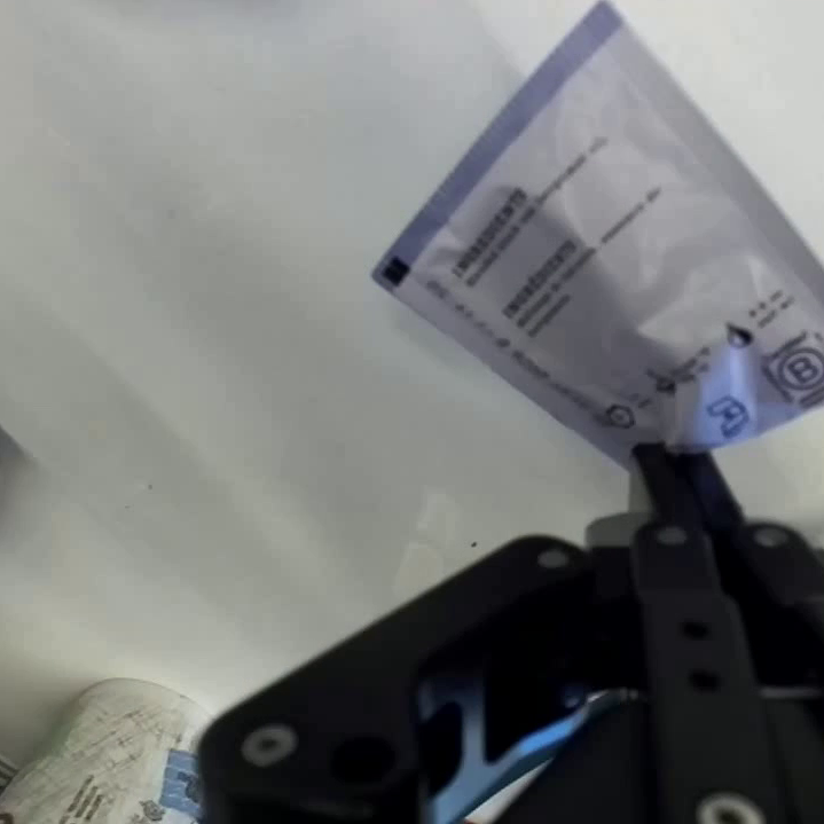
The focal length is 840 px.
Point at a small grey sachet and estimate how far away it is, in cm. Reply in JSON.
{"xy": [632, 240], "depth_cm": 14.5}
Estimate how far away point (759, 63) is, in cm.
17.5
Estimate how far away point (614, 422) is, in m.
0.166
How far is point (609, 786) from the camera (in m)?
0.082
